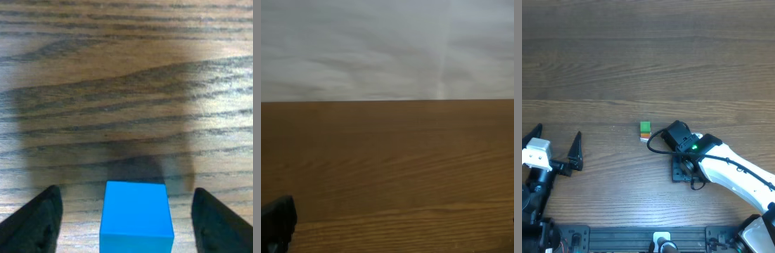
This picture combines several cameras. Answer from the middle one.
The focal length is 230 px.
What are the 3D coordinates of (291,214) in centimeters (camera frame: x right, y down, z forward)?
(-4.1, 3.8, 10.0)

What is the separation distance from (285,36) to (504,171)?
1.809 feet

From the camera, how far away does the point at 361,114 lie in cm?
57.4

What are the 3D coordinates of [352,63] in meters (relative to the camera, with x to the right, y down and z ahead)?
(-0.089, -0.162, 0.596)

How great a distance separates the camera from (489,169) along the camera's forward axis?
401 millimetres

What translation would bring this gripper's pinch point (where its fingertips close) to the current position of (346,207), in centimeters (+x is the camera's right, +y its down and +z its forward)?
(-6.3, 7.7, 22.3)

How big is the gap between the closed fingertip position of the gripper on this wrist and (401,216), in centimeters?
22.9

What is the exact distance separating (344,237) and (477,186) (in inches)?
8.58

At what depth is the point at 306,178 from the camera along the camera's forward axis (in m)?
0.37

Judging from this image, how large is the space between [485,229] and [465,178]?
0.10 meters

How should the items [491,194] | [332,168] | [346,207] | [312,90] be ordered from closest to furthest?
[346,207] → [491,194] → [332,168] → [312,90]

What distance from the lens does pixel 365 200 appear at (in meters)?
0.33

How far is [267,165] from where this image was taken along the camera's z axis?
0.39m

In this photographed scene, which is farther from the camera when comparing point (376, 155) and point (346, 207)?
point (376, 155)

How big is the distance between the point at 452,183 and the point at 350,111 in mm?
326

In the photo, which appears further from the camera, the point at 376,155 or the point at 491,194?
the point at 376,155

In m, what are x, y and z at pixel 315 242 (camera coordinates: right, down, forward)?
(-0.084, 0.136, 0.272)

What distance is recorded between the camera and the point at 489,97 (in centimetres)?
70.2

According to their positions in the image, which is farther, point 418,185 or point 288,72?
point 288,72

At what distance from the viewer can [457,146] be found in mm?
463

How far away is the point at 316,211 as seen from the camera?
0.31 m

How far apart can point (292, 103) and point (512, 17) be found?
0.62 m

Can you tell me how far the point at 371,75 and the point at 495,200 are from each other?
430 millimetres

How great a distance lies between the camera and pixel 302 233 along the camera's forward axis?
0.28 m

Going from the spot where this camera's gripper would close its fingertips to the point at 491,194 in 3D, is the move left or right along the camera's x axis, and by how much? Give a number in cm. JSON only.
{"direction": "right", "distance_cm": 15.8}

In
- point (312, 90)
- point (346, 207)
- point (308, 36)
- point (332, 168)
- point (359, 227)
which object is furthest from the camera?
point (312, 90)

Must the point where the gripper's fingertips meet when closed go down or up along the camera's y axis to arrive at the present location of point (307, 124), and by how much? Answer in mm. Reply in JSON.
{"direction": "up", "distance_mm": 40}
